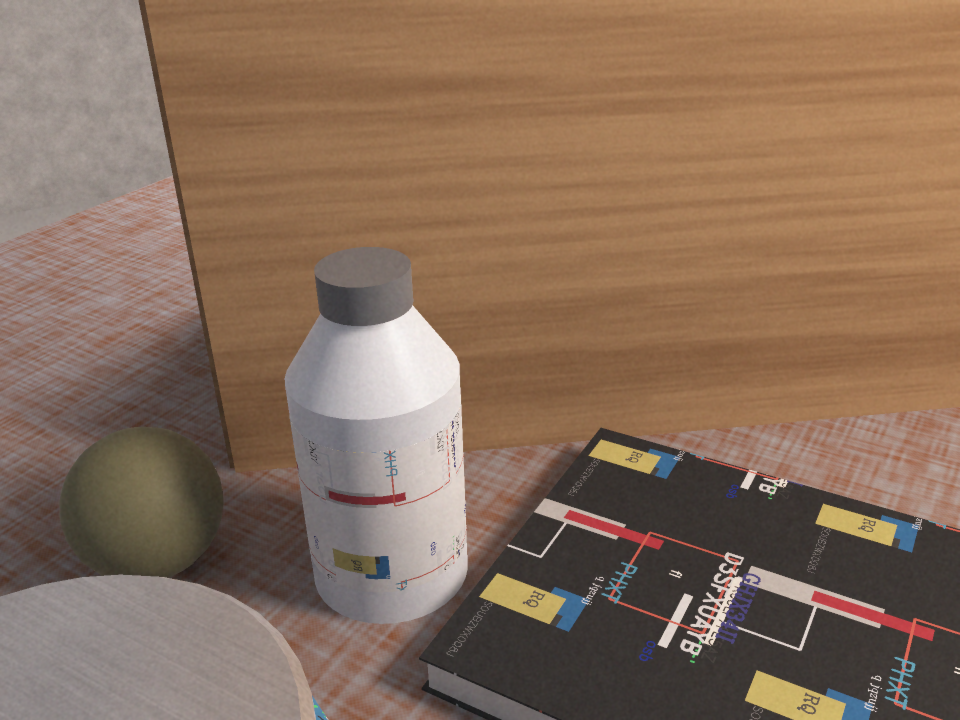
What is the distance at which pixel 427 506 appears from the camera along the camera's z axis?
315 millimetres

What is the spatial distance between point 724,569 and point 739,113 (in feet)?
0.552

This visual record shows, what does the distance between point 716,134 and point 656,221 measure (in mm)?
40

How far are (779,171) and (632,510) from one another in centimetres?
14.4

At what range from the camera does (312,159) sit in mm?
348

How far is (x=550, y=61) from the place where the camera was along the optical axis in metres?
0.340

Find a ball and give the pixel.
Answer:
(141, 503)

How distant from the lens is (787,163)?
37.1cm

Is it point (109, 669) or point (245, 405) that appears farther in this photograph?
point (245, 405)

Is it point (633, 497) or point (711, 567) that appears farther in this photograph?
point (633, 497)

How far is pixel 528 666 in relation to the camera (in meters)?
0.297

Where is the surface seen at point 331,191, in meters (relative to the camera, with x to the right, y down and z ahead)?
(-0.055, -0.063, 0.354)

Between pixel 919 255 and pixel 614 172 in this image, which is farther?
pixel 919 255

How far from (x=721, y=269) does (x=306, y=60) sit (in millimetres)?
183

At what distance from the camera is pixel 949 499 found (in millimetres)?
385

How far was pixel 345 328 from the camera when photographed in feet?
0.960

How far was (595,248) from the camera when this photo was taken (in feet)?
1.244

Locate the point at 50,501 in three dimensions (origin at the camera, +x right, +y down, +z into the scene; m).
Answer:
(-0.180, 0.059, 0.398)
